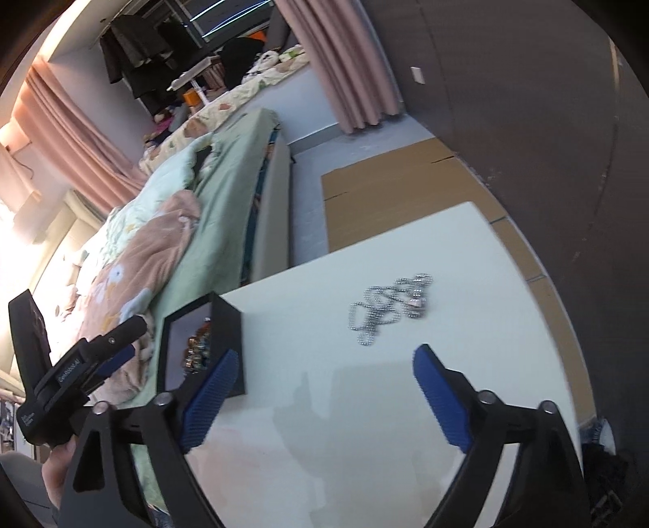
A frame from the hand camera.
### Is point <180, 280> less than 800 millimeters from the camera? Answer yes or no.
yes

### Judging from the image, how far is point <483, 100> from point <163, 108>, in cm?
Just about 244.6 centimeters.

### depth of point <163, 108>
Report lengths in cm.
That's 153.2 centimeters.

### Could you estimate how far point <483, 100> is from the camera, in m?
Maybe 0.505 meters.

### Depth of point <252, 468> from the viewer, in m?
About 0.199 meters.

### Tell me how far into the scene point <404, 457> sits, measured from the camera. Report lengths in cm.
Depth: 15.9 centimeters.

